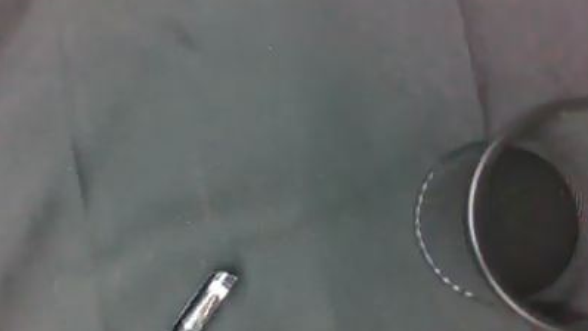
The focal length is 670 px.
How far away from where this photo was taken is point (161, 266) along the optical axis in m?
0.341

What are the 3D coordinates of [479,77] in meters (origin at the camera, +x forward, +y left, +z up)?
(0.363, -0.097, 0.046)

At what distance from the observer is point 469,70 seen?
14.30 inches

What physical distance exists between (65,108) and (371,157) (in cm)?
16.4

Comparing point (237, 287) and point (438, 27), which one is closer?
point (237, 287)

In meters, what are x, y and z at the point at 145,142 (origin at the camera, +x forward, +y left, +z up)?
(0.348, 0.078, 0.012)

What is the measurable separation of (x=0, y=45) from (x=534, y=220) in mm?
294

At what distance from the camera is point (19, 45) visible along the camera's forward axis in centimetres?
34.8

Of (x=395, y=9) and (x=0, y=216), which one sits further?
(x=395, y=9)

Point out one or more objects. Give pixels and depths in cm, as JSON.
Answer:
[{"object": "pen", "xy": [198, 316], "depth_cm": 33.6}]

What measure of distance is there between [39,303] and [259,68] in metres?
0.168

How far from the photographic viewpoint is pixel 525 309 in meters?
0.258

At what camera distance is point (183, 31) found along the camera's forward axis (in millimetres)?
356

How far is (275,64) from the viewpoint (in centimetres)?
35.7

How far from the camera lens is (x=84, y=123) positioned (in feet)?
1.137

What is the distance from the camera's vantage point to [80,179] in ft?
1.126

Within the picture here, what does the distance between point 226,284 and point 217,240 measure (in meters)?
0.023
